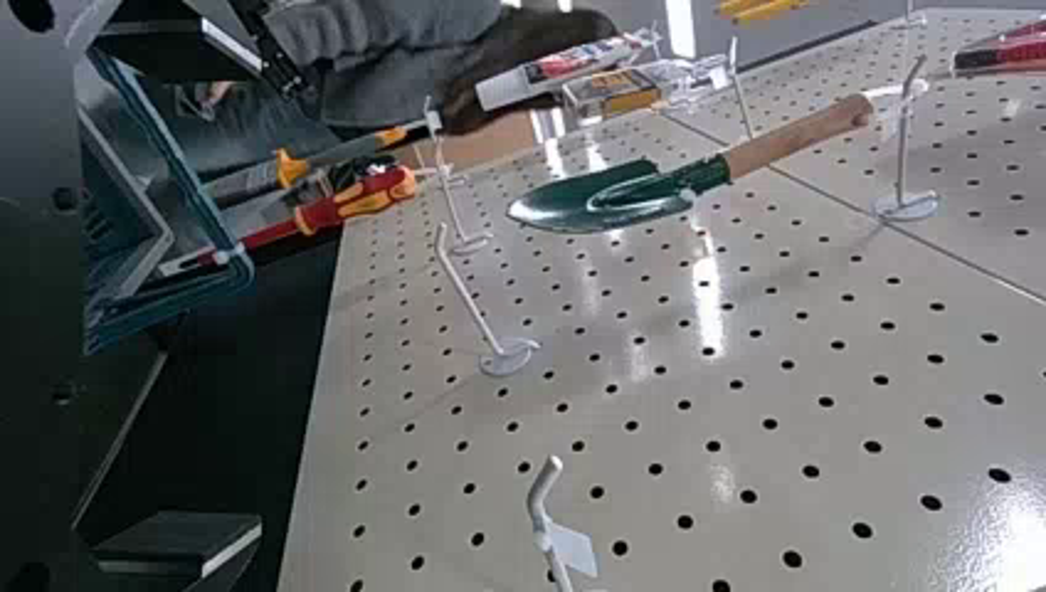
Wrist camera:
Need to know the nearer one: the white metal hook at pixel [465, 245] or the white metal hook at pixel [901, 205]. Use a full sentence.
Measured from the camera, the closer of the white metal hook at pixel [465, 245] and the white metal hook at pixel [901, 205] is the white metal hook at pixel [901, 205].

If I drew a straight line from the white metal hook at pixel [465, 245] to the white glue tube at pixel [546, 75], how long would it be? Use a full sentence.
The 3D distance between the white metal hook at pixel [465, 245] and the white glue tube at pixel [546, 75] comes to 22 centimeters.

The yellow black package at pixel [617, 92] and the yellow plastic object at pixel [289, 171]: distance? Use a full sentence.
Taking depth into account, the yellow black package at pixel [617, 92] and the yellow plastic object at pixel [289, 171] are 37 centimeters apart.

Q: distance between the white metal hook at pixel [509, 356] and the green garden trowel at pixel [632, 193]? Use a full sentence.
The distance from the white metal hook at pixel [509, 356] to the green garden trowel at pixel [632, 193] is 12 centimeters.

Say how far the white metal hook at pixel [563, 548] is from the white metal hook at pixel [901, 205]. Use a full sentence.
Measured point to point, the white metal hook at pixel [563, 548] and the white metal hook at pixel [901, 205] are 34 centimeters apart.

